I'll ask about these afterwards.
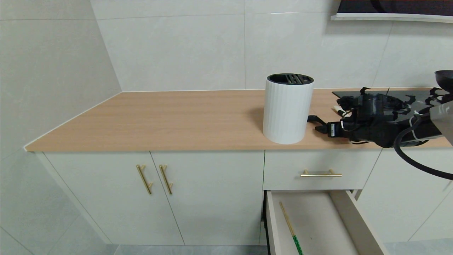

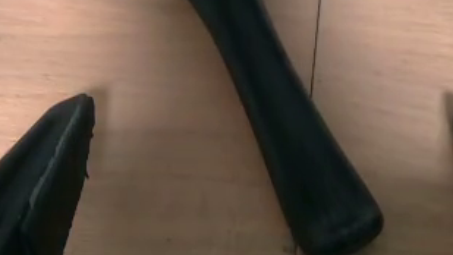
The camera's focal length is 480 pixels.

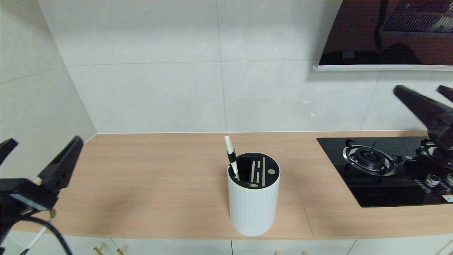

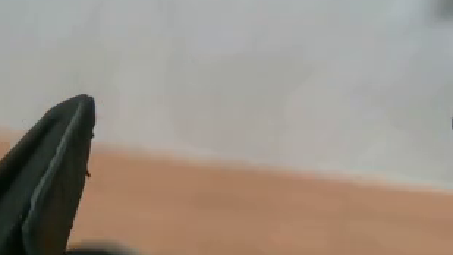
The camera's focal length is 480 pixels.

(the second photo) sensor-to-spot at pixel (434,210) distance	4.9 inches
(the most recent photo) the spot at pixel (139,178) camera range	34.4 inches
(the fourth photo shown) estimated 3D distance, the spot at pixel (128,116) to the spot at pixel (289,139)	12.5 inches
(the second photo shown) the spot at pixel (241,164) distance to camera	5.3 inches
